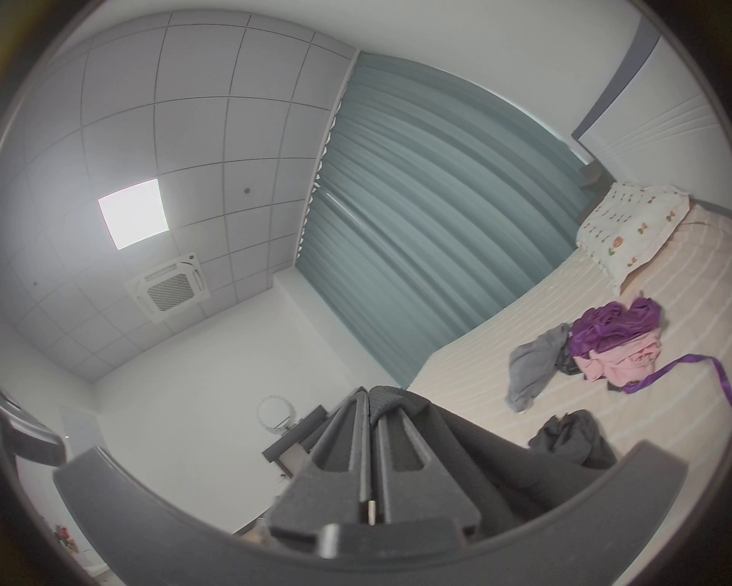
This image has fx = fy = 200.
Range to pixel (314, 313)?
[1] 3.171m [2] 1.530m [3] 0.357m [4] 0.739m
[1]
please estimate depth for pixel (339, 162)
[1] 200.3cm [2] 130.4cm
[1]
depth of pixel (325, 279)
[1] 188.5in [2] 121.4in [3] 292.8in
[2]
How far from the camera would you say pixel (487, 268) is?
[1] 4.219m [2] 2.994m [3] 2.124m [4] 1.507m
[4]
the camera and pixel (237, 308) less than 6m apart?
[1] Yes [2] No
[1]
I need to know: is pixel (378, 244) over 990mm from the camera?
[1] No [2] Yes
[2]
